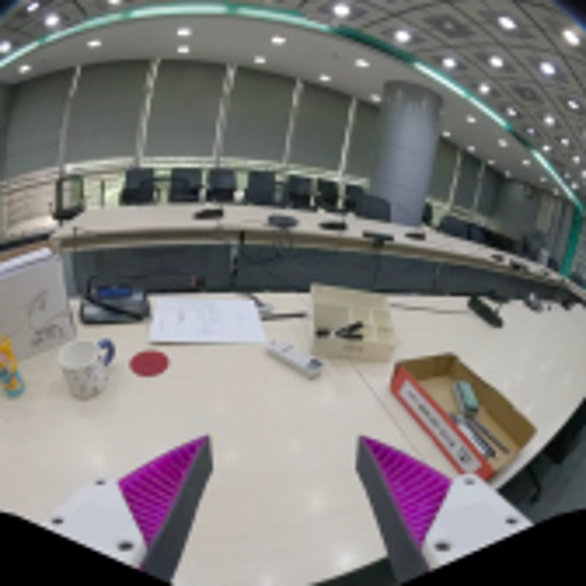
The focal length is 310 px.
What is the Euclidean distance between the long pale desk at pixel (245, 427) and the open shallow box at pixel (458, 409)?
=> 49.5 cm
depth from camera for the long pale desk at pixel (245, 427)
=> 50.0 cm
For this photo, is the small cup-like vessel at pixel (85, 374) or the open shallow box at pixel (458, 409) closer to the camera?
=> the small cup-like vessel
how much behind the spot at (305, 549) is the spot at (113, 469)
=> 5.4 cm
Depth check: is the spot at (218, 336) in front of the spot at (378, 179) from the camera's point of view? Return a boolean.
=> true
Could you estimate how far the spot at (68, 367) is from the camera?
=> 42.9 cm
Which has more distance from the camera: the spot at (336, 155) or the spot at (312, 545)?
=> the spot at (336, 155)
